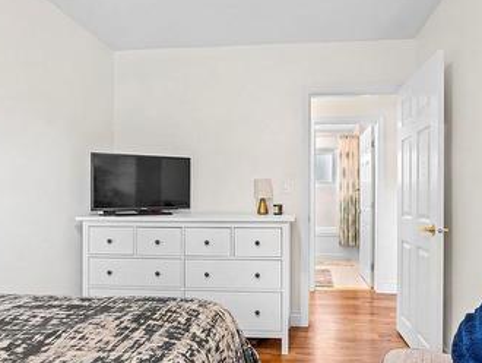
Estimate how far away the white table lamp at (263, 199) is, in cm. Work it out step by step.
Edges: (262, 178), (263, 215)
Actual span ~ 31.1 cm
Span in pixels = sqrt((263 - 262)**2 + (215 - 178)**2) = 37 px
Focal length ~ 400 px
Distance = focal length * actual span / span in pixels = 400 * 31.1 / 37 = 336.2 cm
